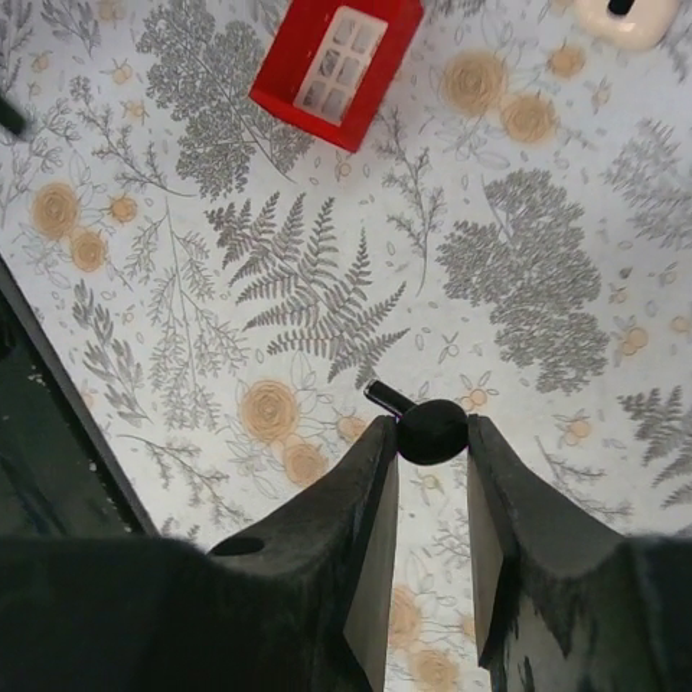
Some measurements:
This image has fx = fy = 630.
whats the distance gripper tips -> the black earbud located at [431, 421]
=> 3 millimeters
